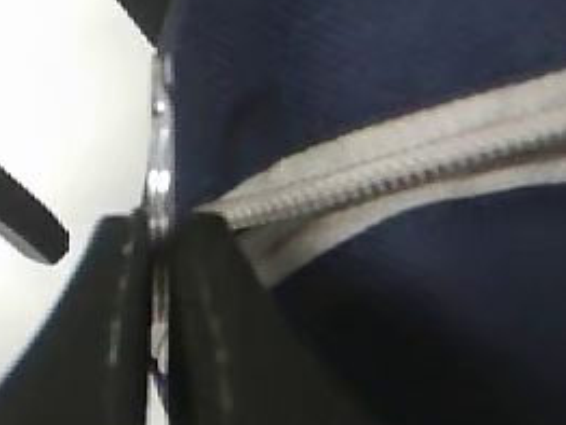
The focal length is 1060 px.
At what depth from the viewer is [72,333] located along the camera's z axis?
91 millimetres

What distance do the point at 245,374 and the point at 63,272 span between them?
0.273m

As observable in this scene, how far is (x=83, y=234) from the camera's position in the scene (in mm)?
354

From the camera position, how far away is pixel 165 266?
0.345ft

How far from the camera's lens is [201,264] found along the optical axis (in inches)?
4.07

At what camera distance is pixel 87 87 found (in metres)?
0.368

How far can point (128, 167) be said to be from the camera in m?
0.359

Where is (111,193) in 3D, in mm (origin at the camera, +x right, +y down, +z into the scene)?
(-58, -6, 357)

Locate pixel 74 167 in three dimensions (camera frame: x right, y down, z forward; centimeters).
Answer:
(-7.1, -1.5, 36.0)

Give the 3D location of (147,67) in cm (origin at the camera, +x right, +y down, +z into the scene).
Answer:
(-4.7, -5.1, 36.9)

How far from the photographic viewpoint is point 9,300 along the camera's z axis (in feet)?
1.144

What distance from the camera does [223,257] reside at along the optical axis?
105mm

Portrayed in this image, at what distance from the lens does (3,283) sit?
0.350 meters
